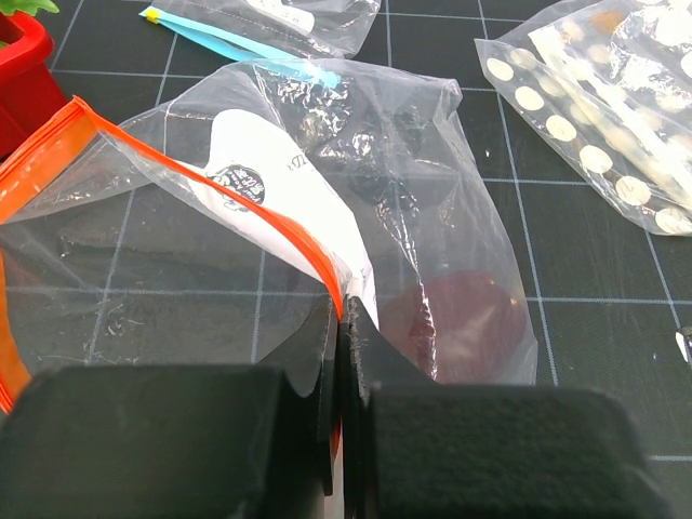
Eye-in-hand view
- depth of the spot at <544, 65>: 16 in
- distance from camera to the spot at <175, 20>: 16 in
- more remote of the spot at <515, 32> and the spot at <137, 220>: the spot at <515, 32>
- nearest pick (the spot at <646, 169>, the spot at <571, 309>): the spot at <571, 309>
